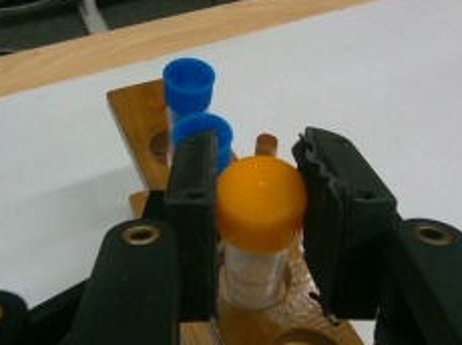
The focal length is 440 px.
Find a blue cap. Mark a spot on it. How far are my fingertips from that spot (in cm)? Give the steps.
Where the fingertips would meet: at (256, 182), depth ≈ 11.4 cm
Blue cap: at (187, 73), depth ≈ 13.1 cm
Ahead = object depth - fingertip depth = 13.1 - 11.4 = 1.7 cm
Right of the fingertips ≈ -1.9 cm
Down from the fingertips ≈ -3.1 cm
Straight-line distance = √(ahead² + right² + down²) = √(1.7² + (-1.9)² + (-3.1)²) = 4.0 cm
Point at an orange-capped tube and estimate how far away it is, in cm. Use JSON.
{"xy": [262, 201], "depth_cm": 8.9}
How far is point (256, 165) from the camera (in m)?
0.10
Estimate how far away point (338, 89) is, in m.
0.34
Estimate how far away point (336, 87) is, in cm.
33.9
